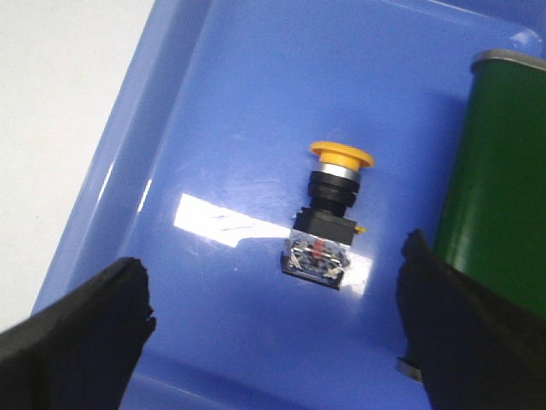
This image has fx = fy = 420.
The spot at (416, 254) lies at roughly 4.2 inches from the camera.
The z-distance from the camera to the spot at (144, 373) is 9.6 inches.
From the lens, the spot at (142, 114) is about 9.8 inches away.
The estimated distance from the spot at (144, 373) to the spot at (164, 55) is 7.4 inches.
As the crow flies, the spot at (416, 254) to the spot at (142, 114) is 7.6 inches.
